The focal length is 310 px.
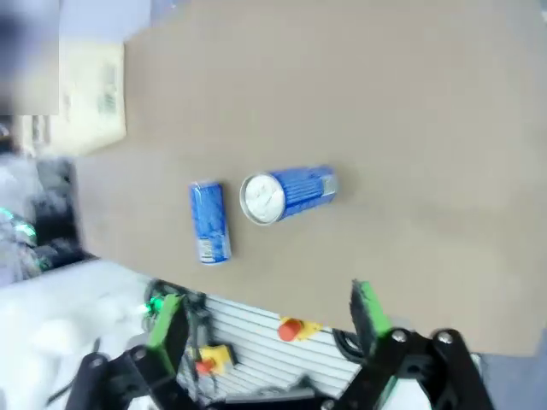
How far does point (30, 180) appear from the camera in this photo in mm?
1307

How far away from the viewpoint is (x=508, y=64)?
0.808ft

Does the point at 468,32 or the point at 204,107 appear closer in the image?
the point at 468,32

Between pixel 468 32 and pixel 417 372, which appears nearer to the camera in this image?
pixel 417 372

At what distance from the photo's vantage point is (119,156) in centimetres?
69.8

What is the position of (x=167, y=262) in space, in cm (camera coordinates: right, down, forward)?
(-23.2, 11.1, 64.2)

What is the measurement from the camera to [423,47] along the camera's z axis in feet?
0.988

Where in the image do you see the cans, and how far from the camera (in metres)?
[209, 222], 0.483 metres

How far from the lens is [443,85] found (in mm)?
299

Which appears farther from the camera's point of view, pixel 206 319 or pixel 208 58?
pixel 206 319

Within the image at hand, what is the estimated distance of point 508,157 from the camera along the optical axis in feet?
0.891

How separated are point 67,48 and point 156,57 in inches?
8.65

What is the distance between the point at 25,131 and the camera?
66.2 centimetres

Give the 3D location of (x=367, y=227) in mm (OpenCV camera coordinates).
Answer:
(120, 20, 386)

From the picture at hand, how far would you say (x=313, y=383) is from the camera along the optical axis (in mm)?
644

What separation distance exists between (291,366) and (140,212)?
507mm

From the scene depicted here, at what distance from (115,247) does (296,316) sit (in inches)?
22.21

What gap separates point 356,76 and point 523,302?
1.162 feet
